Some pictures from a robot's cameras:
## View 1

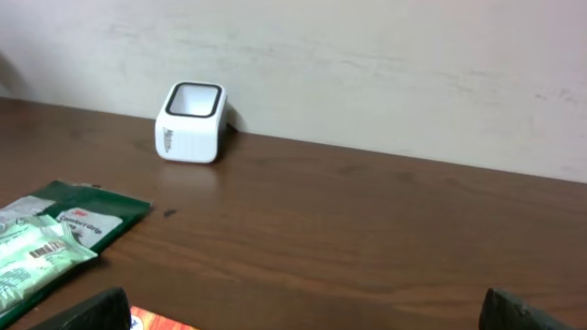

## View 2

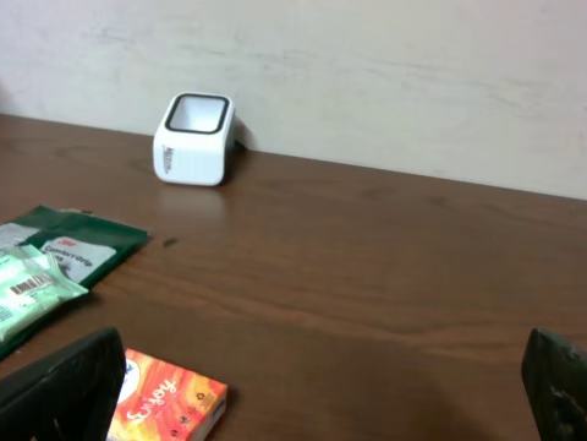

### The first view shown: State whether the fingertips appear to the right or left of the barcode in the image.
right

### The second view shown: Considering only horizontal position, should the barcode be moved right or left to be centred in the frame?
right

